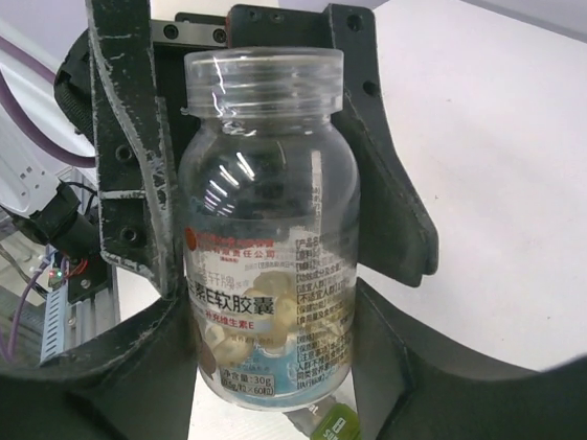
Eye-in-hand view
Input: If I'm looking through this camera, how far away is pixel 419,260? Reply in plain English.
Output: 11.0 cm.
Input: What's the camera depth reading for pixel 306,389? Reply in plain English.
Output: Somewhere near 11.4 cm.
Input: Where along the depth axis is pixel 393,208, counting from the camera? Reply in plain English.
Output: That's 12.0 cm.
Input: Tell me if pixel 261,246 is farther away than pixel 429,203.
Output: no
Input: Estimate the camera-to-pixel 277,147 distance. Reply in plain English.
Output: Somewhere near 9.7 cm.
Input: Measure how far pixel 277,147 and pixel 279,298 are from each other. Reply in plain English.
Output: Roughly 3.7 cm in a straight line.
